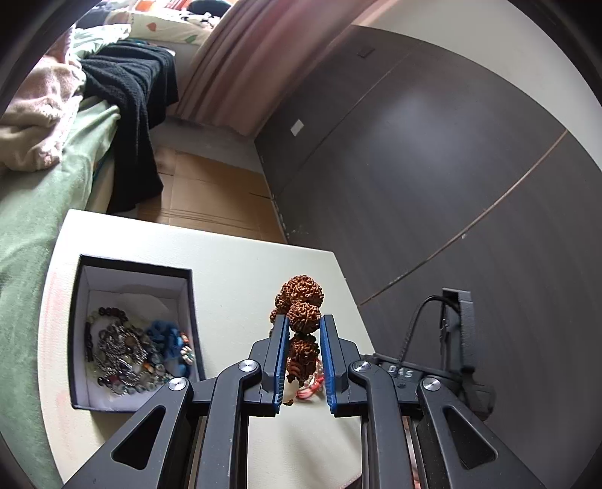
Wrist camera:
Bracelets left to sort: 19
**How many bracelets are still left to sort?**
19 bracelets

**Depth of the white table at (233, 271) from the viewer (cm)?**
Roughly 28.3 cm from the viewpoint.

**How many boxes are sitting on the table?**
There is one box on the table.

**Is the open black box at (134, 334) less than 8.9 cm out from the lens?**
no

**Please verify whether the lens is less than 50 cm from the spot at pixel (388, 133).**
no

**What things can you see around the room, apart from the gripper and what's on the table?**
A bed with blankets, a pink curtain, flattened cardboard and a dark wall

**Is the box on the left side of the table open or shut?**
Open

